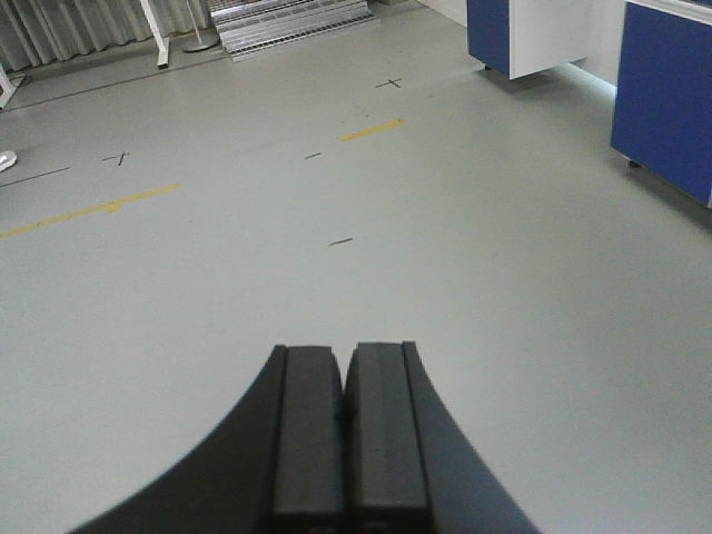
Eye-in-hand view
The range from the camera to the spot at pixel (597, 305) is 1.29 meters.
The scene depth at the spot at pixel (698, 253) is 1.37 meters.
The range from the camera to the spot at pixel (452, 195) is 1.77 meters.
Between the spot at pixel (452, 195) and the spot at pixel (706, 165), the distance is 0.68 meters.
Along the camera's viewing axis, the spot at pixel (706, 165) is 1.34 meters out.
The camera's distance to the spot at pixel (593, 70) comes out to 2.23 meters.
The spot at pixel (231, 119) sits 2.61 meters from the camera.
